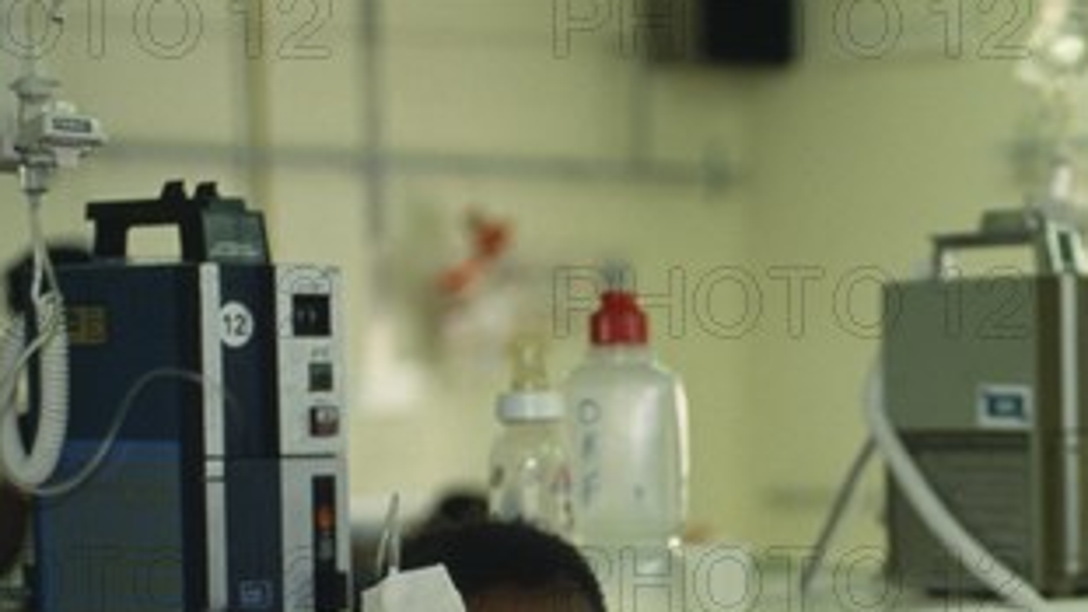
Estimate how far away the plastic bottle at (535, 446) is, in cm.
185.6
